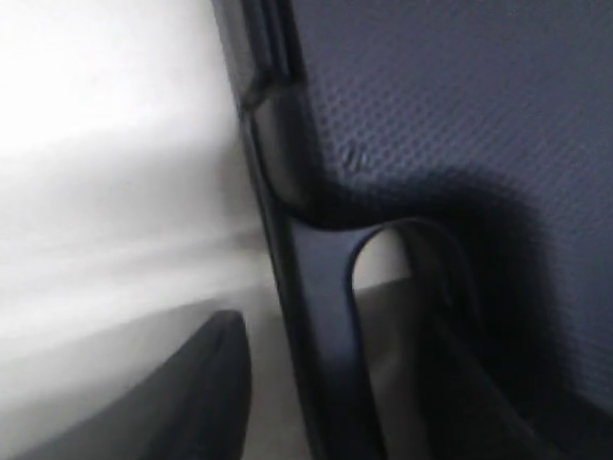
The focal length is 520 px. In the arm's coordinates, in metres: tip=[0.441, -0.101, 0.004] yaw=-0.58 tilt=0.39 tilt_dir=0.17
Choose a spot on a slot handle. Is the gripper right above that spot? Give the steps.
Slot handle: at (316, 316)
Spot straight below the gripper: (337, 369)
Gap right in the picture ≈ -0.008 m
Gap up in the picture ≈ 0.015 m
Picture right, in the arm's axes = (cos(yaw), sin(yaw)) = (cos(-0.58), sin(-0.58)) = (0.836, -0.548)
Picture up, in the arm's axes = (-sin(yaw), cos(yaw)) = (0.548, 0.836)
Move = gap right · picture right + gap up · picture up = -0.008 · (0.836, -0.548) + 0.015 · (0.548, 0.836) = (0.002, 0.017) m
Goal = tip + move = (0.441, -0.101) + (0.002, 0.017) = (0.443, -0.084) m
Distance to move = √(0.002² + 0.017²) = 0.017 m
Lined up (within 0.02 m)? 0.017 < 0.02, so yes
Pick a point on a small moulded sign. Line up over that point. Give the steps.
Small moulded sign: at (356, 160)
Spot straight below the gripper: (337, 369)
Gap right in the picture ≈ -0.005 m (as if seen from straight overhead; perspective puts the point's pixel right of the landing spot)
Gap up in the picture ≈ 0.047 m
Picture right, in the arm's axes = (cos(yaw), sin(yaw)) = (cos(-0.58), sin(-0.58)) = (0.836, -0.548)
Picture up, in the arm's axes = (-sin(yaw), cos(yaw)) = (0.548, 0.836)
Move = gap right · picture right + gap up · picture up = -0.005 · (0.836, -0.548) + 0.047 · (0.548, 0.836) = (0.022, 0.042) m
Goal = tip + move = (0.441, -0.101) + (0.022, 0.042) = (0.463, -0.059) m
Distance to move = √(0.022² + 0.042²) = 0.047 m
Lined up before the move (within 0.02 m)? 0.047 ≥ 0.02, so no
